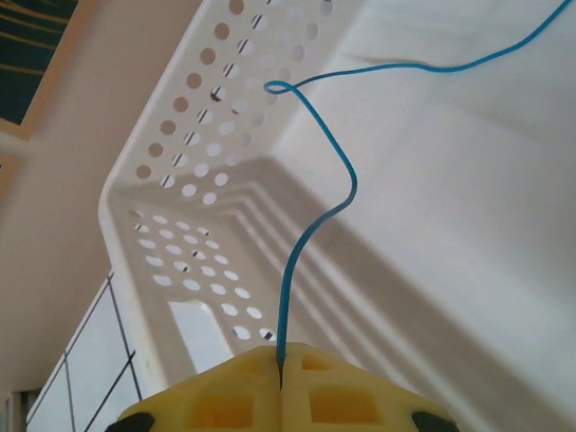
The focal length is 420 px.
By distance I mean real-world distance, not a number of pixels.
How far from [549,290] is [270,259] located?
13.7cm

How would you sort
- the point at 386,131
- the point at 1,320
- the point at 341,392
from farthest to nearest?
the point at 1,320, the point at 386,131, the point at 341,392

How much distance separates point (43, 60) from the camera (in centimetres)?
35.1

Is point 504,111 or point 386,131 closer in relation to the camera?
point 504,111

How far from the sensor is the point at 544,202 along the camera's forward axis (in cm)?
14.6

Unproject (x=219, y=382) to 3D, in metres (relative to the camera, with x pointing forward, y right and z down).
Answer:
(0.073, -0.012, 0.029)

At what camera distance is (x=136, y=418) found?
6.2 centimetres

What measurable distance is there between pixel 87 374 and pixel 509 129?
378 millimetres

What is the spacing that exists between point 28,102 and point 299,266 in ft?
1.000

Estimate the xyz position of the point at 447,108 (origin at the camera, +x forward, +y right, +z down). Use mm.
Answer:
(185, 70, -47)

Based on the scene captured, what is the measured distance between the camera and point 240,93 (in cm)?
23.5

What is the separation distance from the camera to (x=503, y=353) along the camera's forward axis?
0.462 feet

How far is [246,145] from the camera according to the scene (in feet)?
0.835

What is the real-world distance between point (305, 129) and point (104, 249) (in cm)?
31.3

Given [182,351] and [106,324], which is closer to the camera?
[182,351]

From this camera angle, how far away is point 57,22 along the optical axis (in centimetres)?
34.4

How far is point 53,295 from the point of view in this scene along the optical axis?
1.505ft

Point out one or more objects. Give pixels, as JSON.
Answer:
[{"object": "thin blue cable", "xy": [354, 184]}]
